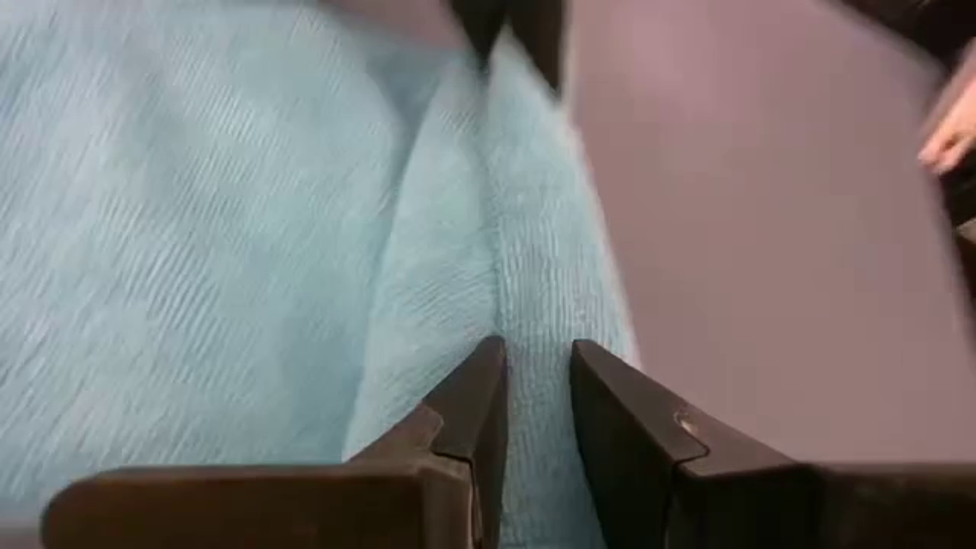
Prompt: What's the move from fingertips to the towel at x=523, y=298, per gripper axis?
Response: left 0.2 cm, up 0.6 cm, forward 2.5 cm

